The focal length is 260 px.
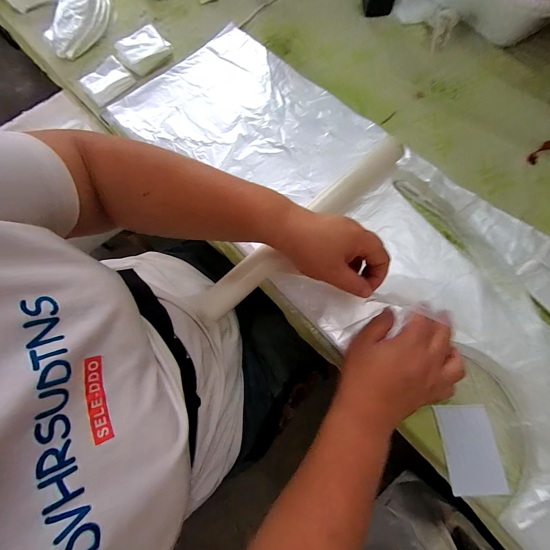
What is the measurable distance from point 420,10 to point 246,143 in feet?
1.570

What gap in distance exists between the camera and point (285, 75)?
0.482 meters

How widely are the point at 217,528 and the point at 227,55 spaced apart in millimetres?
876

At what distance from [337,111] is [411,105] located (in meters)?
0.136

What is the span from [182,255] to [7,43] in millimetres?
2199

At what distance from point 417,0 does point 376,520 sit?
117.9cm

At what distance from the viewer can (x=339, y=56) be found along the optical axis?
20.52 inches

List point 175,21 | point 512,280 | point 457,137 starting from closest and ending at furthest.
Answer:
point 512,280
point 457,137
point 175,21

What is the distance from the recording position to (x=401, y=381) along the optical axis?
9.95 inches

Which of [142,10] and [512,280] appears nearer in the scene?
[512,280]

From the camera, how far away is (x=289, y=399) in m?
0.437

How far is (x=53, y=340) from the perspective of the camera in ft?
0.588

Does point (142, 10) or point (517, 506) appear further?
point (142, 10)

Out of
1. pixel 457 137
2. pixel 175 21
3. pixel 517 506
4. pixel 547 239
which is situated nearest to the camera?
pixel 517 506

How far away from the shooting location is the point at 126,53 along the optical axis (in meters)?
0.495

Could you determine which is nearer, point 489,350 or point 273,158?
point 489,350

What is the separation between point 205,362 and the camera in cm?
32.6

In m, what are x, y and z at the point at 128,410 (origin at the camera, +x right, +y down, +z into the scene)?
(-0.112, 0.103, 0.200)

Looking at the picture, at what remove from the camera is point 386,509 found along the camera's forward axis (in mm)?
655

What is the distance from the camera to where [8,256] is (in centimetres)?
17.8

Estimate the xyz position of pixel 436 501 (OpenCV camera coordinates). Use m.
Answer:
(0.377, 0.530, 0.613)

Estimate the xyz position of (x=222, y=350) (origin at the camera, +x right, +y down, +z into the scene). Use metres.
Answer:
(-0.071, 0.102, 0.355)

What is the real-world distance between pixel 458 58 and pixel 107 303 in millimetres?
698
